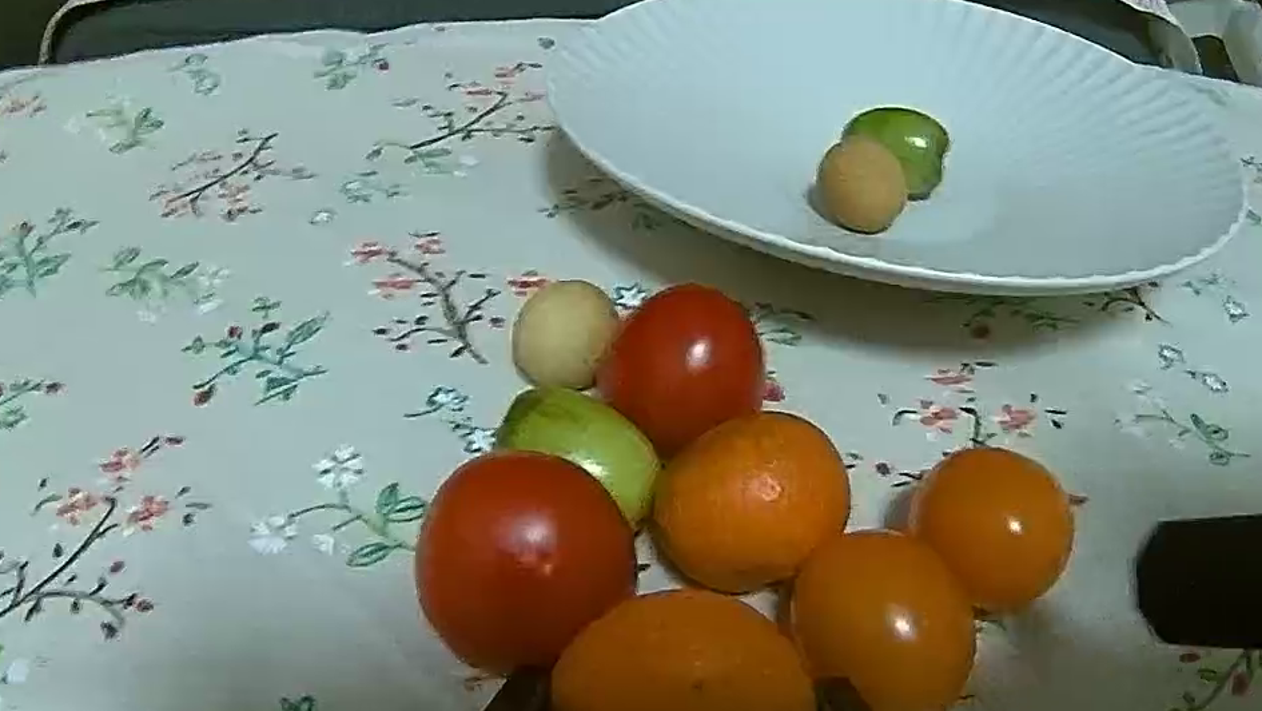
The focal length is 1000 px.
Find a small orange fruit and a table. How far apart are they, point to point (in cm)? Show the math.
Small orange fruit: at (882, 619), depth ≈ 16.2 cm
Table: at (43, 301), depth ≈ 24.6 cm
Difference across the image ≈ 23.2 cm
Depth difference = 24.6 - 16.2 = 8.4 cm
Straight-line distance = √(difference across the image² + depth difference²) = √(23.2² + 8.4²) = 24.7 cm
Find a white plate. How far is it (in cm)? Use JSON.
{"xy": [1109, 181], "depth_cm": 28.7}
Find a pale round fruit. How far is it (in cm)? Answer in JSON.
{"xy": [564, 332], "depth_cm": 22.4}
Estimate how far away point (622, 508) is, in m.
0.186
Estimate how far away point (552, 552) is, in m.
0.157
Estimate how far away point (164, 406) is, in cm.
22.0
